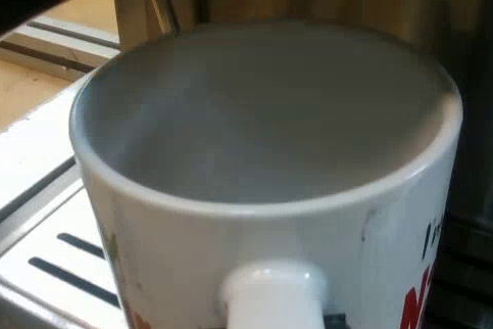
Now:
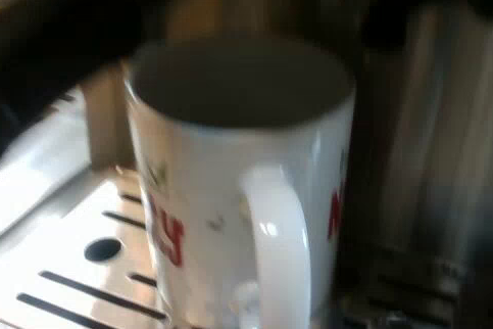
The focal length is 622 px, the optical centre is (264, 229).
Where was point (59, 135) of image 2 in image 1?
hidden
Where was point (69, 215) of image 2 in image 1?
hidden
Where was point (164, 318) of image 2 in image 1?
hidden
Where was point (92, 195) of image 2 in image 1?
hidden
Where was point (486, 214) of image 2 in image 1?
out of view
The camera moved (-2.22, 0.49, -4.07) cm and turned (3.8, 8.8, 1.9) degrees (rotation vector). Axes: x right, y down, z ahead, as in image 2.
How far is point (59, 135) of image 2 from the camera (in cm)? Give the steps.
Same point in image 1: hidden, so can't triangulate
Depth by eye ≈ 39.2 cm
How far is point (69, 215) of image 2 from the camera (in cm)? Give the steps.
Same point in image 1: hidden, so can't triangulate
Depth by eye ≈ 32.5 cm
